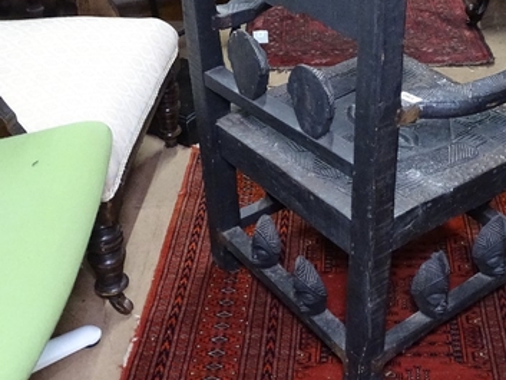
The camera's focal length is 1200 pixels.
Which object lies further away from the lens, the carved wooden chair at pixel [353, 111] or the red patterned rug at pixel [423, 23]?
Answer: The red patterned rug
